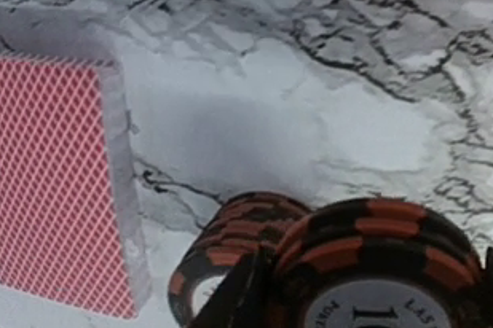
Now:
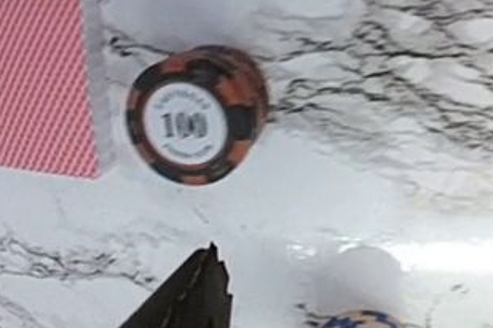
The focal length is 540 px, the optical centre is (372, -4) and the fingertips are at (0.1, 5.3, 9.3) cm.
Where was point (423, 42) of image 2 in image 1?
out of view
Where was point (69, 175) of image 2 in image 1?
[99, 310]
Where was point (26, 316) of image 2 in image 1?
out of view
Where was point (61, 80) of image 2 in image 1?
[84, 208]
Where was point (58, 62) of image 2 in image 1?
[79, 189]
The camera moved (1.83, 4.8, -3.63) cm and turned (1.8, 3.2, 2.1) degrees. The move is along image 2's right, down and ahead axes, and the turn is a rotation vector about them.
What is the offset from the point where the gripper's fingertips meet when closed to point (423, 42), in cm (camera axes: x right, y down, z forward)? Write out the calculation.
Match in image 1: out of view, so can't triangulate
Estimated depth ≈ 18.6 cm
Right of the camera = (x − centre x) × depth ÷ focal length = (423 − 372) × 18.6 ÷ 540 = 1.8 cm
Down from the camera = (y − centre y) × depth ÷ focal length = (42 − (-4)) × 18.6 ÷ 540 = 1.6 cm
Offset = (right, down, depth) − fingertips = (1.8, 1.6, 18.6) − (0.1, 5.3, 9.3) = (1.7, -3.7, 9.3) cm
Between the fingers? no
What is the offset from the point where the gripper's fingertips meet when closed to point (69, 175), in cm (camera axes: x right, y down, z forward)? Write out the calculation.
Match in image 1: (99, 310)
Lens distortion: too large to triangulate
Estimated depth ≈ 17.3 cm
Right of the camera ≈ -11.4 cm
Down from the camera ≈ 6.7 cm
Offset = (right, down, depth) − fingertips = (-11.4, 6.7, 17.3) − (0.1, 5.3, 9.3) = (-11.5, 1.4, 8.0) cm
Between the fingers? no
